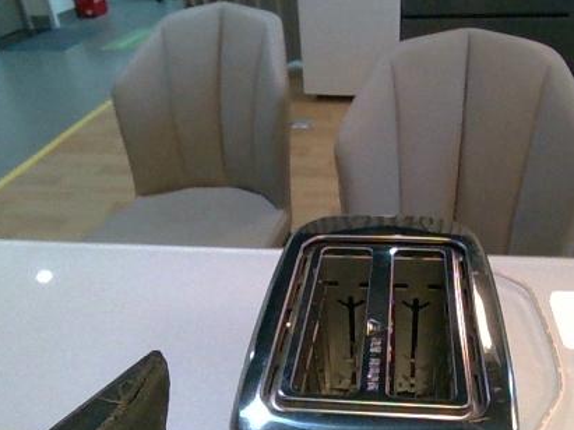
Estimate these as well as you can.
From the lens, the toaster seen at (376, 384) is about 29.8 cm away.
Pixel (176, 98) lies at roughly 149.0 cm from the camera.
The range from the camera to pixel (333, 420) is 28.0 cm.
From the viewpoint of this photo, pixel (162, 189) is 159.0 cm away.
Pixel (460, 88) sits 103.7 cm from the camera.
